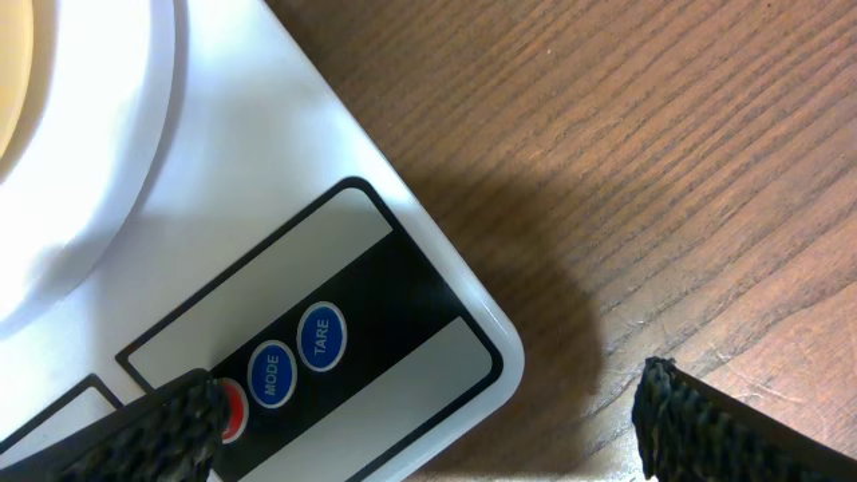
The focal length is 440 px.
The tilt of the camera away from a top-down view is 3°.
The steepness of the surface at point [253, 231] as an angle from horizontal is 4°.
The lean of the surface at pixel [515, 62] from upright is 90°.
